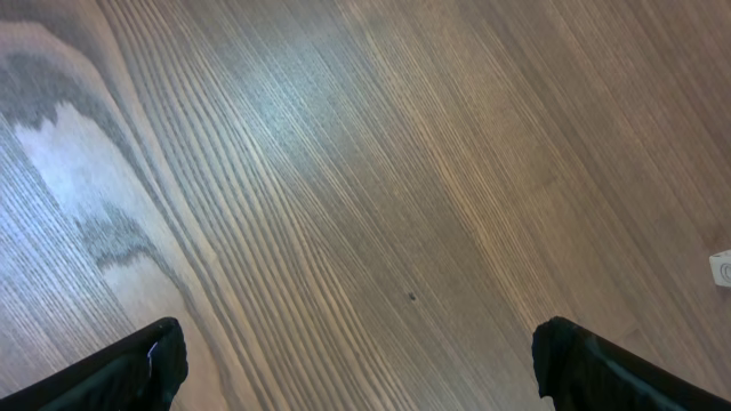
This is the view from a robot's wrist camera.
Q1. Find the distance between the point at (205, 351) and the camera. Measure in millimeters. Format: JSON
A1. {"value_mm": 288}

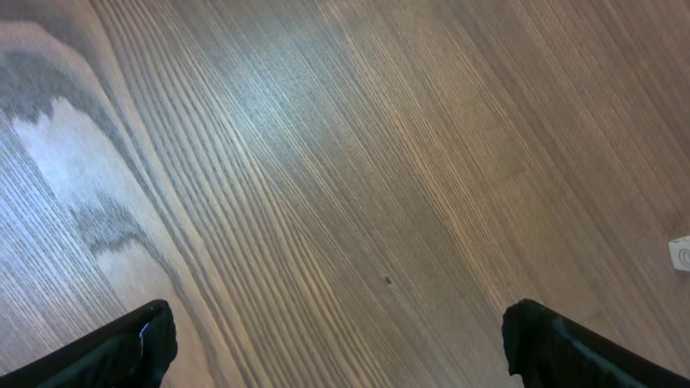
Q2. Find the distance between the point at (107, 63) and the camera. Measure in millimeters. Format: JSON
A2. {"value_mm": 292}

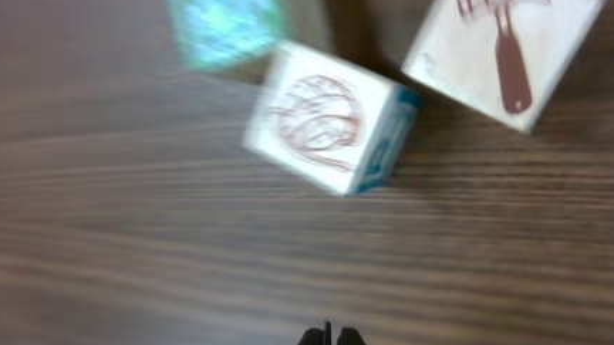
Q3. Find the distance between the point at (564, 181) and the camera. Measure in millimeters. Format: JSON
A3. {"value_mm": 109}

